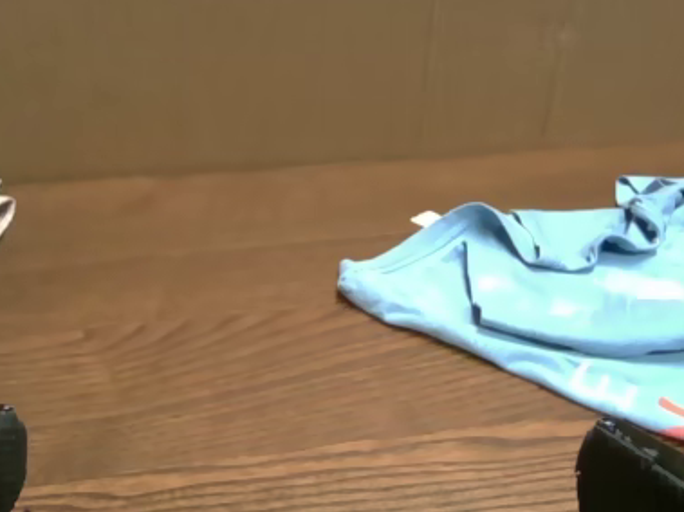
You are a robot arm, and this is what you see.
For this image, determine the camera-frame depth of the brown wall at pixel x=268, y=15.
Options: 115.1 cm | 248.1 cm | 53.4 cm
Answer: 53.4 cm
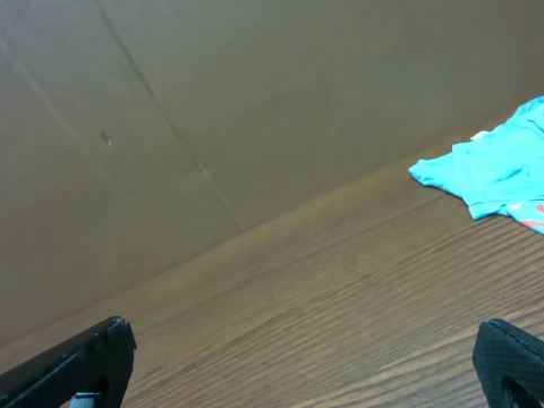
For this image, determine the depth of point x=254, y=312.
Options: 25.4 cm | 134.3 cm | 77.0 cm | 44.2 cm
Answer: 44.2 cm
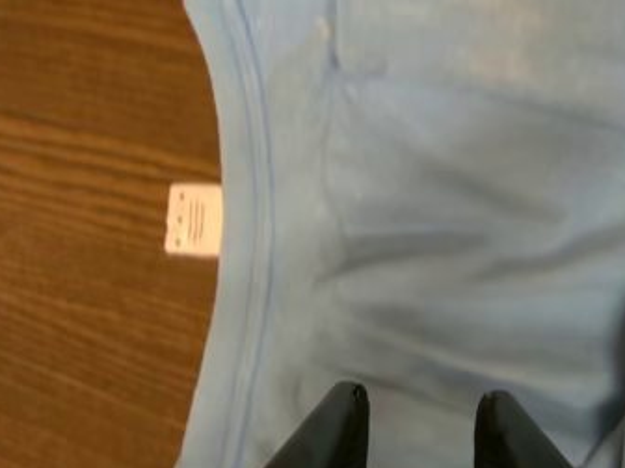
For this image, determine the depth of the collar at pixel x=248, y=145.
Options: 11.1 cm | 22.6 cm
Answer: 22.6 cm
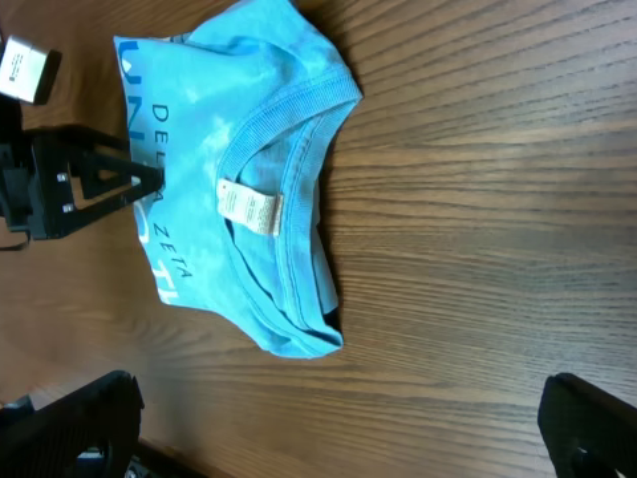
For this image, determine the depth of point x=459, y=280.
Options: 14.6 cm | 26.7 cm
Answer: 26.7 cm
